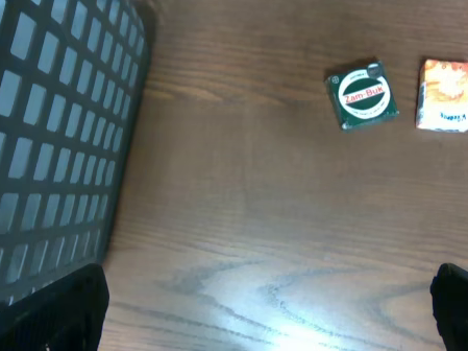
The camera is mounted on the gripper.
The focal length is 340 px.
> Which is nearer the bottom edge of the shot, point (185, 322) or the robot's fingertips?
Point (185, 322) is nearer the bottom of the shot than the robot's fingertips.
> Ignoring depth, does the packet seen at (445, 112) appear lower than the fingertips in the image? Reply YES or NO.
NO.
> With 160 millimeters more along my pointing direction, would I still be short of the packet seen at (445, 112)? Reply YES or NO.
YES.
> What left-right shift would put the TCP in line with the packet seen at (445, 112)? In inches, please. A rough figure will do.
Roughly 8 inches to the right for the packet seen at (445, 112).
